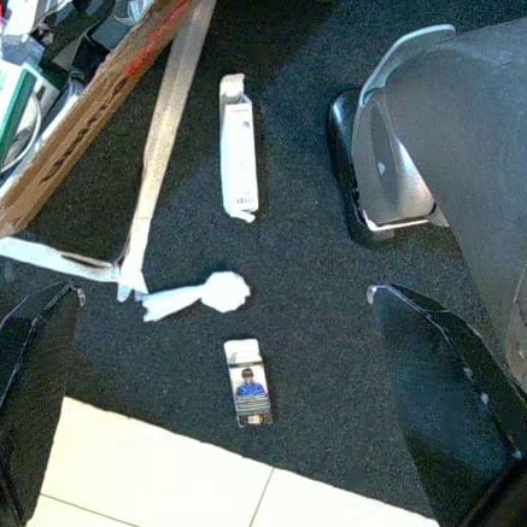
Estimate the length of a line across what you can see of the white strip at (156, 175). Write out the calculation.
Real size: about 37.7 cm
Opposite edges: (127, 296), (197, 6)
Apparent size = sqrt((197 - 127)^2 + (296 - 6)^2) = 298 px
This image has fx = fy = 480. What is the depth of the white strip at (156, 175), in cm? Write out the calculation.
Distance = focal length * real size / apparent size = 480 * 37.7 / 298 = 60.7 cm
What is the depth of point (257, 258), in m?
0.63
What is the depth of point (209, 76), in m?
0.59
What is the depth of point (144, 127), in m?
0.61
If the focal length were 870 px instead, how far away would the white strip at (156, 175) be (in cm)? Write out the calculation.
Distance = focal length * real size / apparent size = 870 * 37.7 / 298 = 110.1 cm
